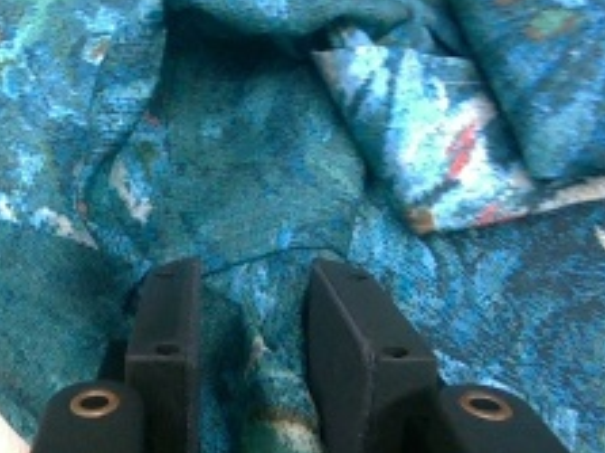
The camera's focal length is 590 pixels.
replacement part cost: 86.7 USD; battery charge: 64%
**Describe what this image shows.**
Two black gripper fingers reach toward a crumpled blue-green patterned fabric with patches of white and red.

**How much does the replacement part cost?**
The replacement part costs 86.7 USD.

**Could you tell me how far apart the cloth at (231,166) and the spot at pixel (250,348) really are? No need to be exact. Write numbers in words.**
four centimetres

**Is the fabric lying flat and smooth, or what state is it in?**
Crumpled and creased

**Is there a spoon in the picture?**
No, there is no spoon in view.

